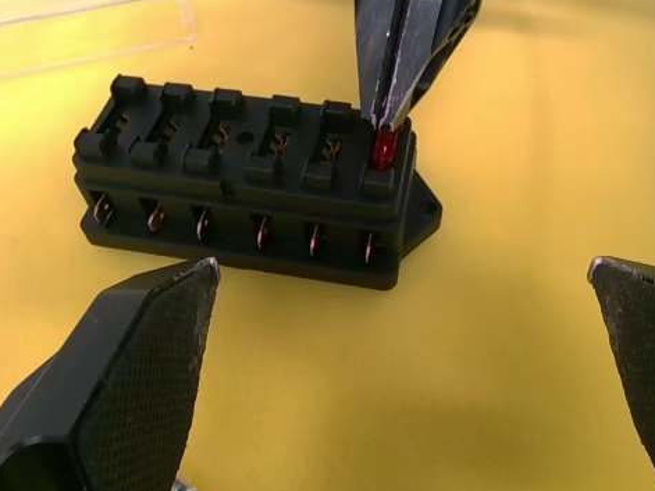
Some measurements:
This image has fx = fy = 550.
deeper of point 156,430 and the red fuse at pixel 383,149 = red fuse at pixel 383,149
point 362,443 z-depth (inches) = 5
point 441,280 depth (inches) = 6
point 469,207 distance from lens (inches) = 7
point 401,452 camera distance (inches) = 5
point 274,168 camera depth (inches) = 6
